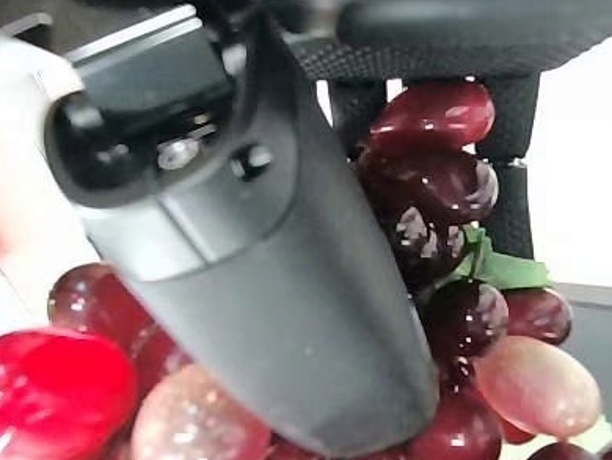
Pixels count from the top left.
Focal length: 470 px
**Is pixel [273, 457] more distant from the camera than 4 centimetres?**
Yes

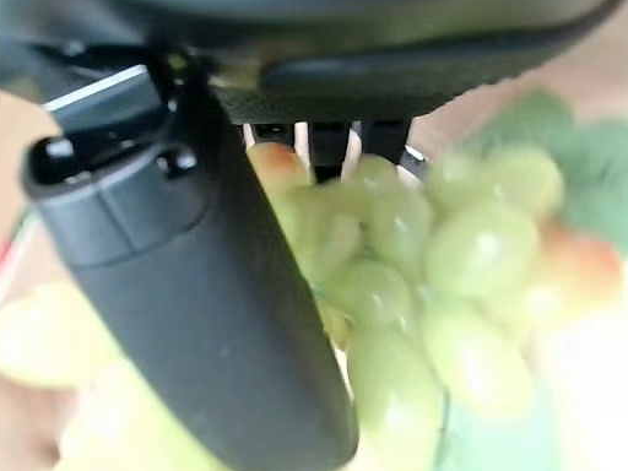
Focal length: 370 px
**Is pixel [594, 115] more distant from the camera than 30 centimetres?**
No

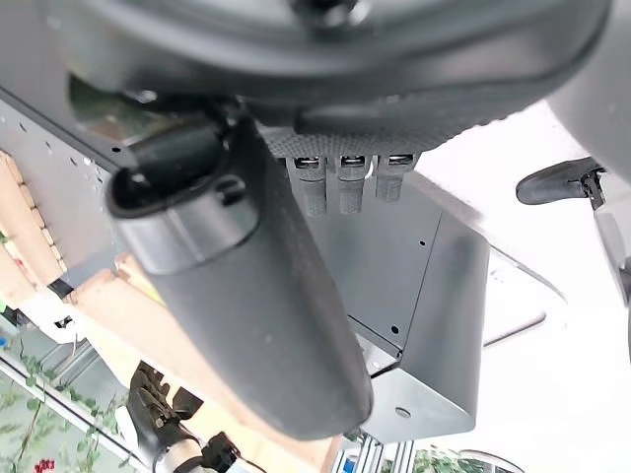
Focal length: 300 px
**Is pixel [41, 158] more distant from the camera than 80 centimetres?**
No

